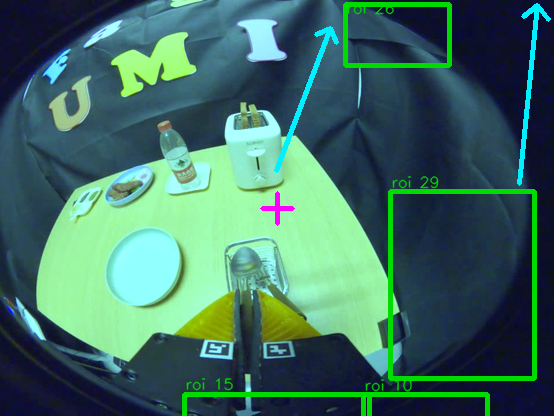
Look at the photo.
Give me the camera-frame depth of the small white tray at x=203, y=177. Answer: About 0.516 m.
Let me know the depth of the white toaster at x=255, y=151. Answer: About 0.369 m.
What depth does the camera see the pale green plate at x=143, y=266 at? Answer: About 0.308 m.
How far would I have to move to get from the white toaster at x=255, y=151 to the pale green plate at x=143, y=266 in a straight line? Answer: About 0.377 m.
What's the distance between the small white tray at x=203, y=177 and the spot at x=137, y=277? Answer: About 0.369 m.
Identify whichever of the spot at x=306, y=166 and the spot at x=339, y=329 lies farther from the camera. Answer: The spot at x=306, y=166.
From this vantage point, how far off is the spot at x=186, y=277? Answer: About 0.301 m.
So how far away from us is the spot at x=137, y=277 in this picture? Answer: About 0.286 m.
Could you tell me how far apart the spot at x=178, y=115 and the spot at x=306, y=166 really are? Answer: About 0.587 m.
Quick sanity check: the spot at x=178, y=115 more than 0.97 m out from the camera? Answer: Nope.
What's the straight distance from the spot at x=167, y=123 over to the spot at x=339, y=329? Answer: About 0.573 m.
